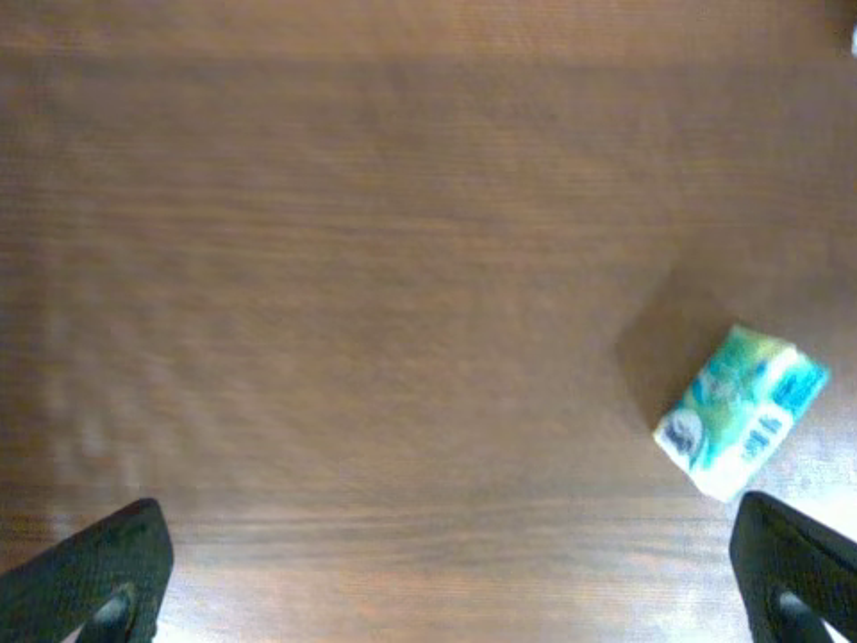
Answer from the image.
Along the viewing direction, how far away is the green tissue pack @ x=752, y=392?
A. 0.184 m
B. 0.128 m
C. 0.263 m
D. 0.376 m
C. 0.263 m
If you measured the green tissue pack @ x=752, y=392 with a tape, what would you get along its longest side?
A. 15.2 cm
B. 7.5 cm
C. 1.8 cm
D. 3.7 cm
B. 7.5 cm
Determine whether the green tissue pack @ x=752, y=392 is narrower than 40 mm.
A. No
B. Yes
A. No
